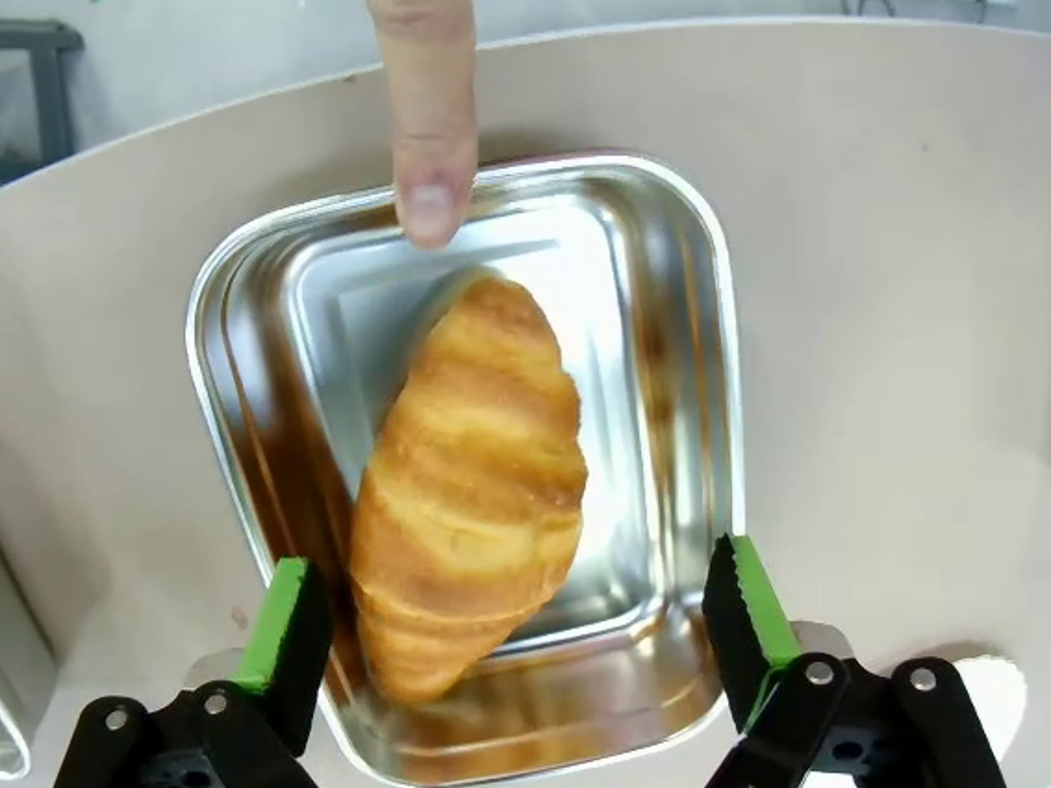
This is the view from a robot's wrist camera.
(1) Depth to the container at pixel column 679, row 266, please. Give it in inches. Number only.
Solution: 6.5
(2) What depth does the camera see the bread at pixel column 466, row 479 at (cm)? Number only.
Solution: 17.4
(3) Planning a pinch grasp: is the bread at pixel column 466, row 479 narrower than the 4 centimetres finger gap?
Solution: no
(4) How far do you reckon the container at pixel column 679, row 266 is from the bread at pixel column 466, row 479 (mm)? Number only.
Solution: 78
